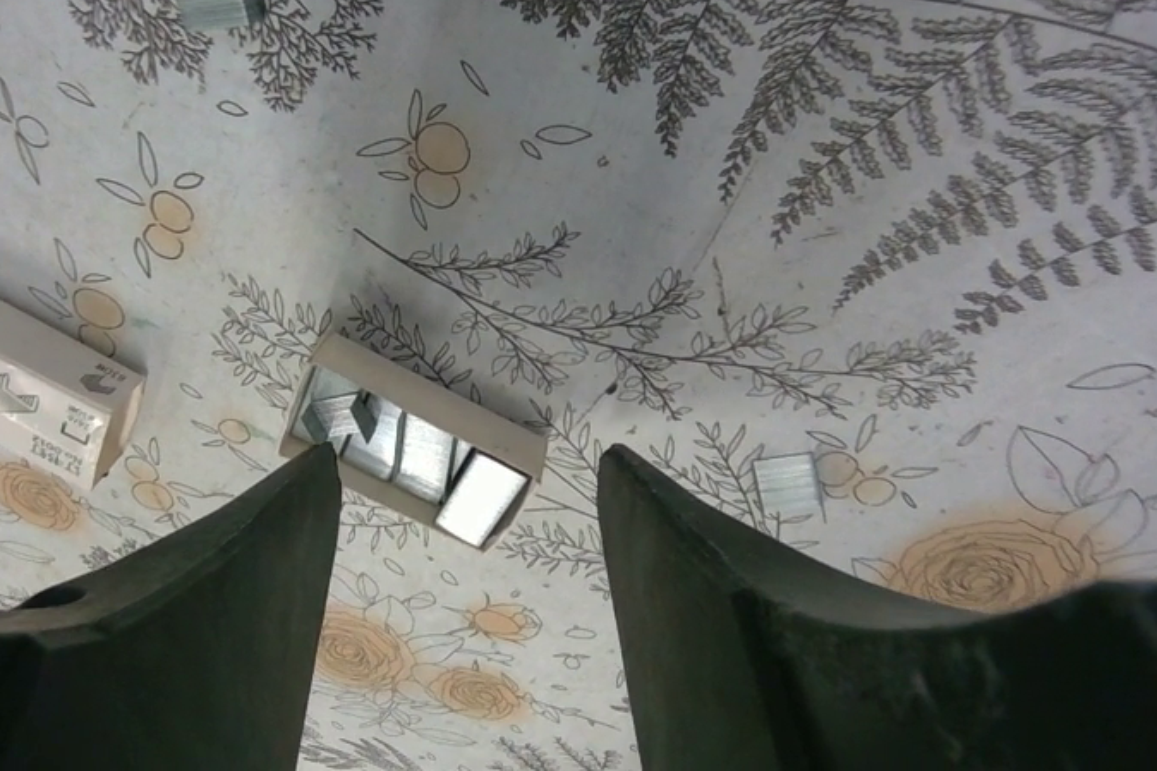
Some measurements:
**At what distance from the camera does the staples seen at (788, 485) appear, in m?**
About 0.162 meters

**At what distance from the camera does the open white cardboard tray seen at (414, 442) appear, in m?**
About 0.165 meters

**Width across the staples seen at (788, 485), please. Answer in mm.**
About 13 millimeters

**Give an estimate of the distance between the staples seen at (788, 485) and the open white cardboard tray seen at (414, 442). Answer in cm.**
About 8.3 centimeters

